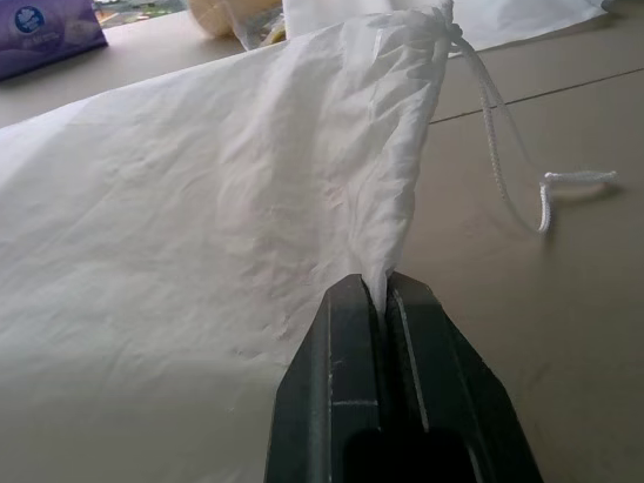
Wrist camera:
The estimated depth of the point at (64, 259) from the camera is 0.13 meters.
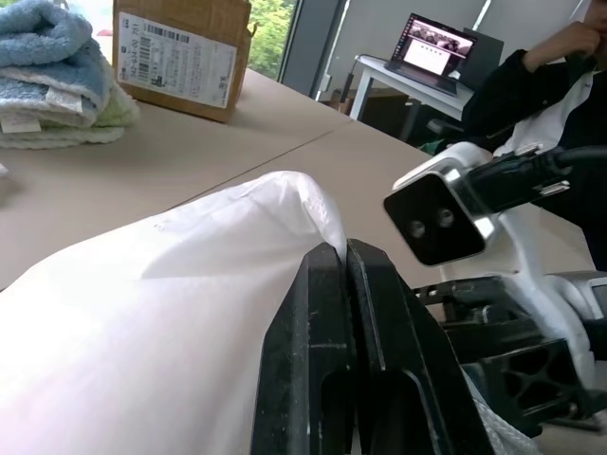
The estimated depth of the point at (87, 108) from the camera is 0.29 meters.
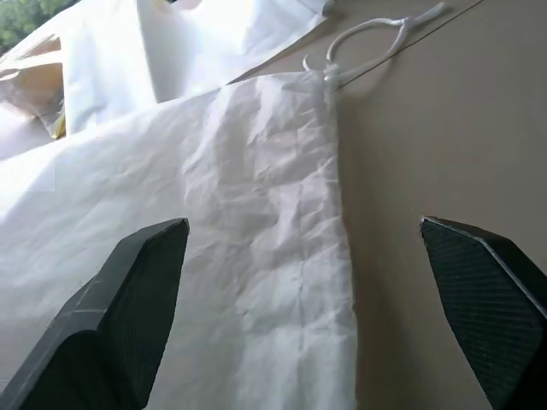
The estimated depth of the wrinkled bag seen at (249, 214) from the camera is 0.14 meters.
